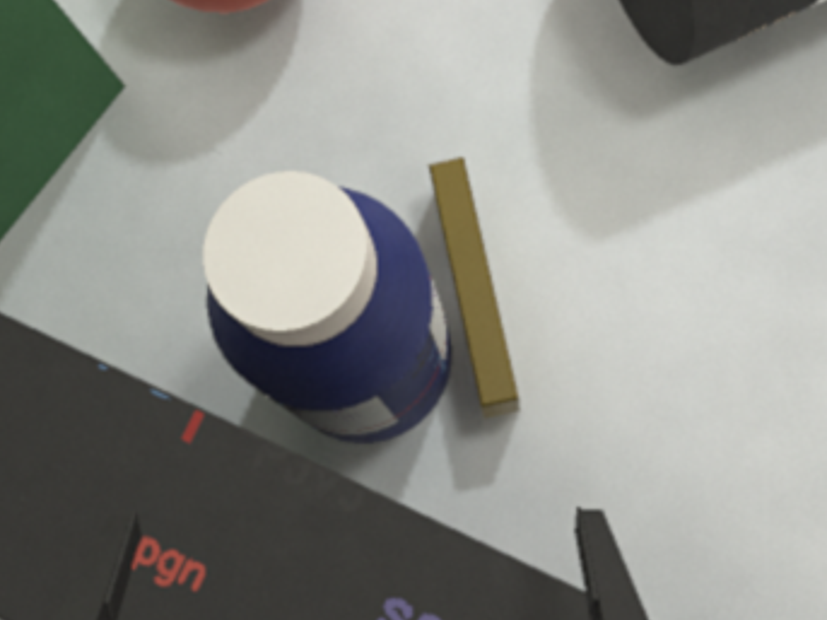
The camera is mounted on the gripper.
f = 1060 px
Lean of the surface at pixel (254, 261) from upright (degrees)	90
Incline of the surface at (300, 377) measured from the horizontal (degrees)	62
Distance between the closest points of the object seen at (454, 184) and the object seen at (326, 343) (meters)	0.004
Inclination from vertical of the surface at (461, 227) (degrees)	90
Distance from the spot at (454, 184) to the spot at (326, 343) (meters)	0.086
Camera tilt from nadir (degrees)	15
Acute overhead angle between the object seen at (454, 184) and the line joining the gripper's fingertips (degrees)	79
